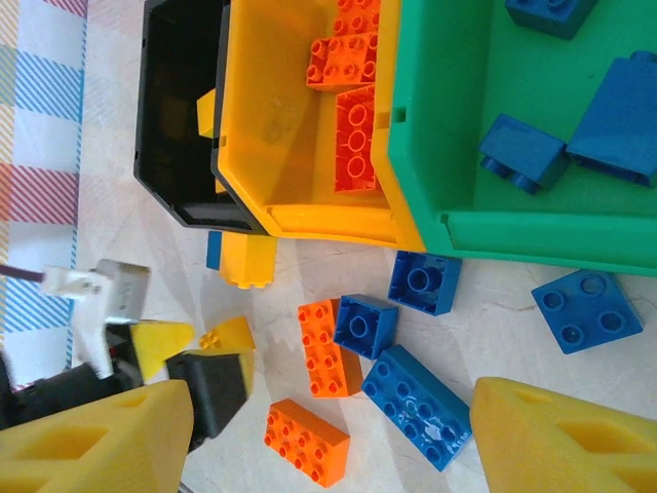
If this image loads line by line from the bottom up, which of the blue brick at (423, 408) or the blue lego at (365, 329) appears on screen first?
The blue brick
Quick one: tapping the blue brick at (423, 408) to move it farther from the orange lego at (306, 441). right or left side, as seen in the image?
Left
